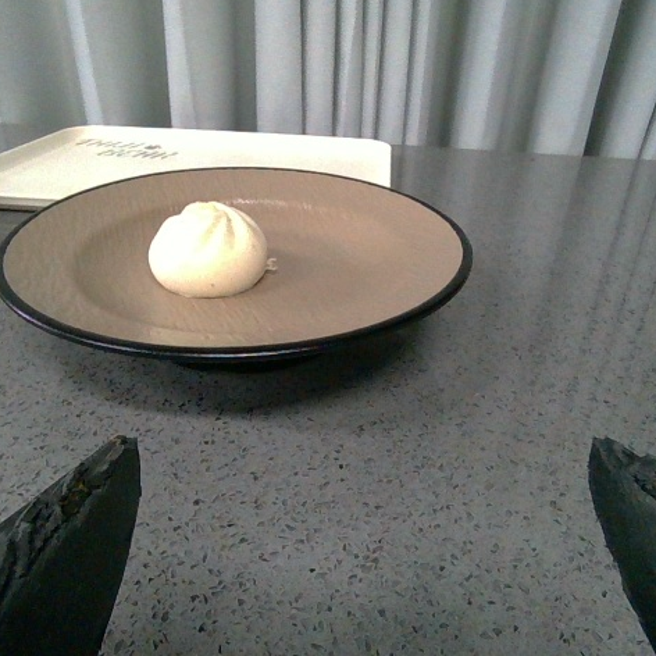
(1) Looking at the cream-white pleated bun, how wide is it? No need to be exact.
Solution: ~56mm
(2) Who's closer to the camera, the cream-white pleated bun or the flat cream tray?
Solution: the cream-white pleated bun
(3) What is the depth value of the black-rimmed plate? No need to be exact.
Solution: ~309mm
